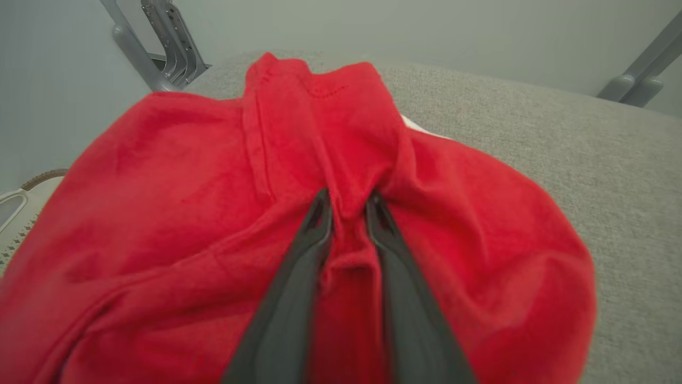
- How much farther than pixel x=206, y=80 is pixel x=460, y=22 from the camera? In centimetres, please. Return JSON.
- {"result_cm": 22.4}
- Looking at this photo, would you say pixel x=565, y=96 is nearer to the camera than pixel x=598, y=358? Return JSON.
- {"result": false}
- Tell which is farther away: pixel x=564, y=39 or pixel x=621, y=251. Return JSON.
- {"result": "pixel x=564, y=39"}
